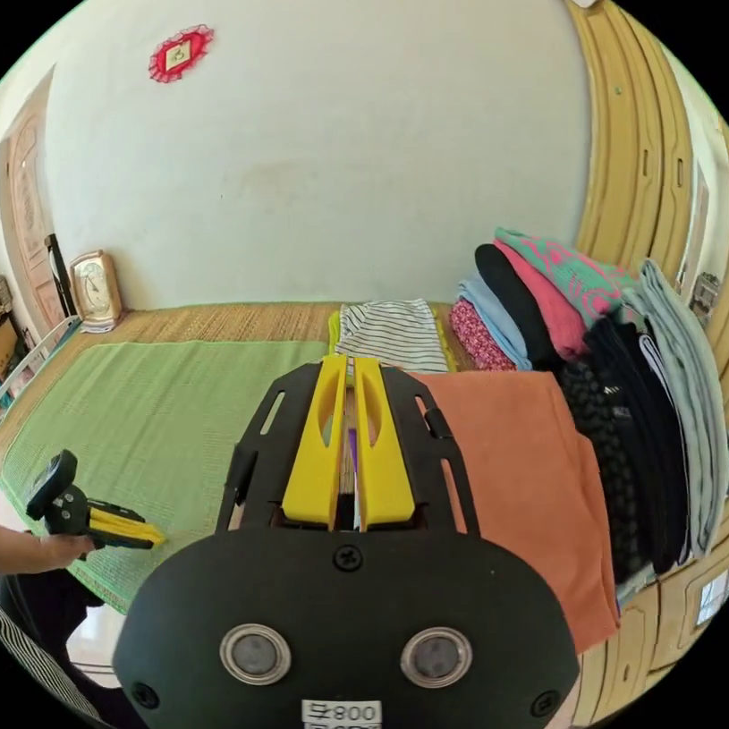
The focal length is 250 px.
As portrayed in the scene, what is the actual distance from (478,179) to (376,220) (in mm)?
348

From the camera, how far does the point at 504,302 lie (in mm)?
588

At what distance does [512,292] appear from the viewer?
22.10 inches

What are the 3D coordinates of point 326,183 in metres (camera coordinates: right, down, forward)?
(-0.107, -0.530, 0.619)

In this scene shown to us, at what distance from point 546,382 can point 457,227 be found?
604 millimetres

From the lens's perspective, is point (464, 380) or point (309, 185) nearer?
point (464, 380)

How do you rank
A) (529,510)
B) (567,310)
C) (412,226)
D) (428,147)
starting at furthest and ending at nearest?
1. (412,226)
2. (428,147)
3. (567,310)
4. (529,510)

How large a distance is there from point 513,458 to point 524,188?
0.82m

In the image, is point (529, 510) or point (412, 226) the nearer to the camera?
point (529, 510)

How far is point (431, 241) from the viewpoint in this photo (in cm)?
74.4

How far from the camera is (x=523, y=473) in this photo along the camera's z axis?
24.5 centimetres

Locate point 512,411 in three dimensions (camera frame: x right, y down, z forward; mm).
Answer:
(194, 62, 295)

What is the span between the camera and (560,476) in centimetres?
23.6

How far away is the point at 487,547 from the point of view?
0.152 feet

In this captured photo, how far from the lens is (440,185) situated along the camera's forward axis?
0.62 m

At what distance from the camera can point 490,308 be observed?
64.4cm

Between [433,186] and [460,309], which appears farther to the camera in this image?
[460,309]

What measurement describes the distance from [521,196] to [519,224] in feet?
0.32

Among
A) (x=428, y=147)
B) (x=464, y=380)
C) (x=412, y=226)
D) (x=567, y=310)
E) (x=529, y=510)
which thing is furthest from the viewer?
(x=412, y=226)

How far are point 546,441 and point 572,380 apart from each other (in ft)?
0.79

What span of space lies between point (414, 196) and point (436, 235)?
0.15 metres

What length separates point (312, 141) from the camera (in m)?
0.53

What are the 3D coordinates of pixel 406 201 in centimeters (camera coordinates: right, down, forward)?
(13.2, -48.7, 65.7)
